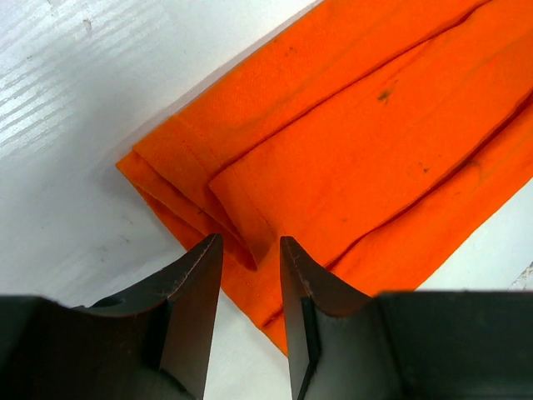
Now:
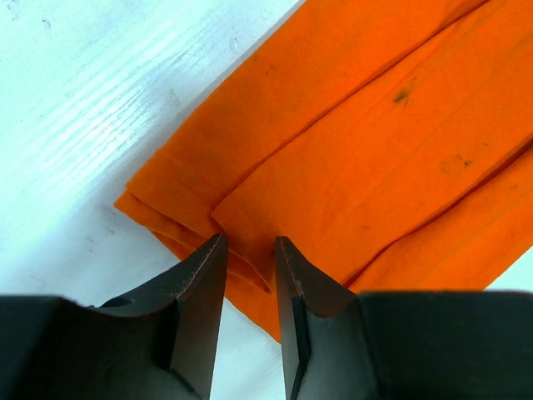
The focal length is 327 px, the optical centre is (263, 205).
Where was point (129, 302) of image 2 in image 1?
on the gripper
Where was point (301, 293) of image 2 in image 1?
on the gripper
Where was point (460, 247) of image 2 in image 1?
[414, 242]
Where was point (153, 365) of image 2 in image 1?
on the gripper
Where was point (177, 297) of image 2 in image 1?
on the gripper
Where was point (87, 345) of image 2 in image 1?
on the gripper
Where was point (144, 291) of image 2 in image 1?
on the gripper
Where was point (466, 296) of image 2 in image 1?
on the gripper
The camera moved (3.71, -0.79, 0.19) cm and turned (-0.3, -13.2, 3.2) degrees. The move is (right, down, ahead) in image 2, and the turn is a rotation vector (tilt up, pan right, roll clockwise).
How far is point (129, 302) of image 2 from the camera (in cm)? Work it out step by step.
Match in image 1: it moves with the camera, so can't triangulate
Estimated depth ~ 7.4 cm
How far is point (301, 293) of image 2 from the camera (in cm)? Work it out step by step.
Match in image 1: it moves with the camera, so can't triangulate
Estimated depth ~ 8.2 cm
